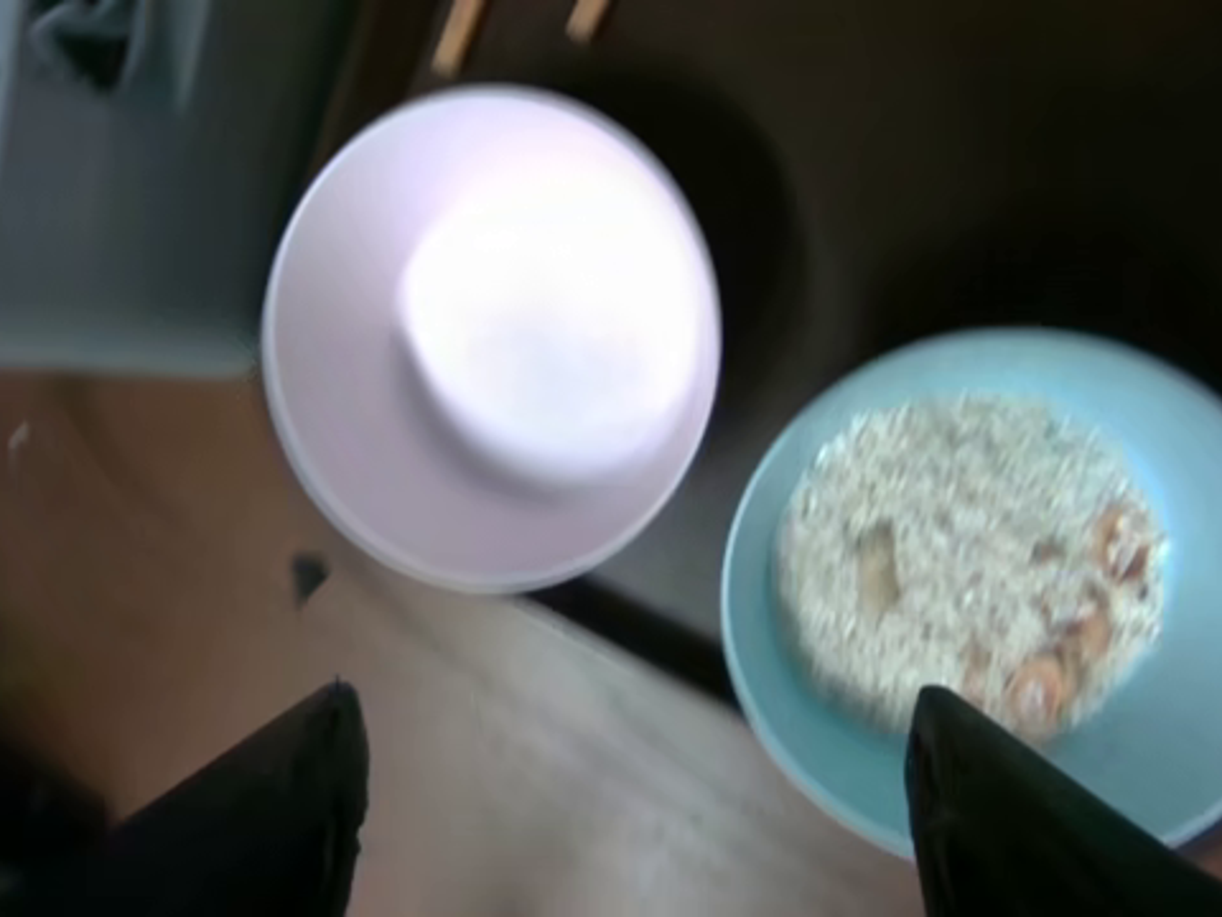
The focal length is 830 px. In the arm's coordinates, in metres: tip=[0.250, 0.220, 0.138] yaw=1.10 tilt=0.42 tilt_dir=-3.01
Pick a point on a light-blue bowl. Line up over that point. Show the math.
Light-blue bowl: at (1190, 729)
Where the gripper would land: (738, 567)
Error right in the picture ≈ 0.102 m
Error up in the picture ≈ -0.035 m
Picture right, in the arm's axes = (cos(yaw), sin(yaw)) = (cos(1.10), sin(1.10)) = (0.454, 0.891)
Picture up, in the arm's axes = (-sin(yaw), cos(yaw)) = (-0.891, 0.454)
Move = error right × picture right + error up × picture up = 0.102 × (0.454, 0.891) + (-0.035) × (-0.891, 0.454) = (0.077, 0.075) m
Target = tip + move = (0.250, 0.220) + (0.077, 0.075) = (0.327, 0.295) m
Length of the move = √(0.077² + 0.075²) = 0.107 m
Lined up before moving (within 0.02 m)? 0.107 ≥ 0.02, so no
